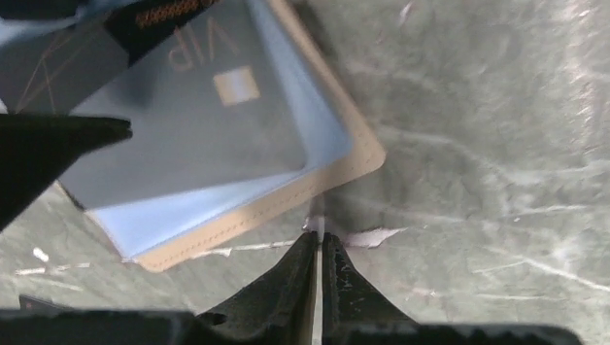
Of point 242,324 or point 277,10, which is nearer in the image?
point 242,324

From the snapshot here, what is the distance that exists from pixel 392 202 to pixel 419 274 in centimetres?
3.5

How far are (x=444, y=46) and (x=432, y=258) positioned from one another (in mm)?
76

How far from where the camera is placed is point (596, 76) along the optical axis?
10.3cm

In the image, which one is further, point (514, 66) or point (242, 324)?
point (514, 66)

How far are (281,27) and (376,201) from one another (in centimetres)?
6.2

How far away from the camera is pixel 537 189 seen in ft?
0.41

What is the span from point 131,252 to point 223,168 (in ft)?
0.19

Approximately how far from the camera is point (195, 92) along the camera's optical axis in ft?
0.41

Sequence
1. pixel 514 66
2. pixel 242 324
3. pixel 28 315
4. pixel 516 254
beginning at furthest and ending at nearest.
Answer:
pixel 516 254, pixel 514 66, pixel 242 324, pixel 28 315

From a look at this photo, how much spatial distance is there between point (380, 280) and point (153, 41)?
0.363ft

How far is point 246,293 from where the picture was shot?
0.09m

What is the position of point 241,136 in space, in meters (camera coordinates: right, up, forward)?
(-0.019, 0.011, 0.130)

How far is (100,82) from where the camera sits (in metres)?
0.13

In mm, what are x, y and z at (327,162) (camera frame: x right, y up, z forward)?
(7, 3, 132)

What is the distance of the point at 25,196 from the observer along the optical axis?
79 mm

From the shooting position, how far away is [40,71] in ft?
0.42

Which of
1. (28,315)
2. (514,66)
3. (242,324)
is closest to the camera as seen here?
(28,315)

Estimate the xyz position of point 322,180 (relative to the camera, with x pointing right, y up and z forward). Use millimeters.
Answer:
(6, -3, 136)

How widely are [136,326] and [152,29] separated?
0.10m

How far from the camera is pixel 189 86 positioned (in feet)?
0.40

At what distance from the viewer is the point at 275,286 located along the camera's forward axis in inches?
3.68

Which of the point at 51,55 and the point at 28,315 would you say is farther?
the point at 51,55
